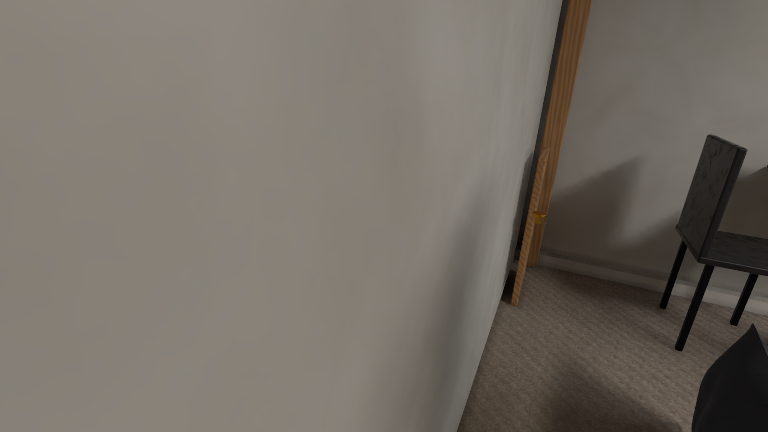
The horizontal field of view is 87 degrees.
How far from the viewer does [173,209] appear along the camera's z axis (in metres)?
0.172

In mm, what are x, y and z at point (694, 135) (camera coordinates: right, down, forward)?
(1772, -459, 2312)

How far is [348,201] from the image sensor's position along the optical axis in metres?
0.322

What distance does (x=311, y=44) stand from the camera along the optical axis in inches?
9.39

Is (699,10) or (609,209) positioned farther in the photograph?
(609,209)

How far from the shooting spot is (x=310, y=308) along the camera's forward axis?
11.76 inches

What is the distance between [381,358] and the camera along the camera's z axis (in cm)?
48.1

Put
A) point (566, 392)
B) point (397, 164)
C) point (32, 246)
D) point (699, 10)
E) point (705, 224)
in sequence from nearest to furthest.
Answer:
point (32, 246)
point (397, 164)
point (566, 392)
point (705, 224)
point (699, 10)

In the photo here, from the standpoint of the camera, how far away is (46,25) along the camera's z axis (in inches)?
4.70

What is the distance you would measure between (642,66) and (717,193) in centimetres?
91.9

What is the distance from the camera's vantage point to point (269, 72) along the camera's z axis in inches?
8.28

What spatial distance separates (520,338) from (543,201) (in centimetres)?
98.4

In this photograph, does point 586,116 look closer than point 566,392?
No

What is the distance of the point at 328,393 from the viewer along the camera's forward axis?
1.175ft

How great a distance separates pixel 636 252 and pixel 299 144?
9.586 feet

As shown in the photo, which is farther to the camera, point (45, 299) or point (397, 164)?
point (397, 164)

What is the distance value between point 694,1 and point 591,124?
0.763 metres

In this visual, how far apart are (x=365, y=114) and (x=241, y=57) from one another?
14.0 centimetres

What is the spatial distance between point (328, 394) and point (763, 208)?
292.2 centimetres

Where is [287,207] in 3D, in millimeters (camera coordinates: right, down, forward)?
(-59, -5, 248)

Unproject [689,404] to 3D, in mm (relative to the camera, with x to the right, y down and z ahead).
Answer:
(1269, 783, 1683)

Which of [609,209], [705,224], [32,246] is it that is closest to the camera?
[32,246]

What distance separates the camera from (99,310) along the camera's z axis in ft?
0.495
